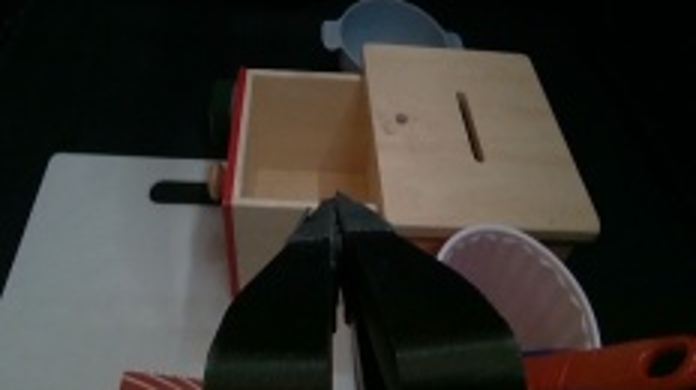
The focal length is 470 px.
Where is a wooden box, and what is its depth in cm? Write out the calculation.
Location: (439, 142)
Edges: (225, 178), (562, 138)
Apparent size = √((562 - 225)² + (178 - 138)²) = 339 px
Real size ≈ 27.8 cm
Depth = focal length × real size / apparent size = 470 × 27.8 / 339 = 38.5 cm
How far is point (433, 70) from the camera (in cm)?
43.4
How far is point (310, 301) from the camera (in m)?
0.09
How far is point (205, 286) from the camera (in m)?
0.41
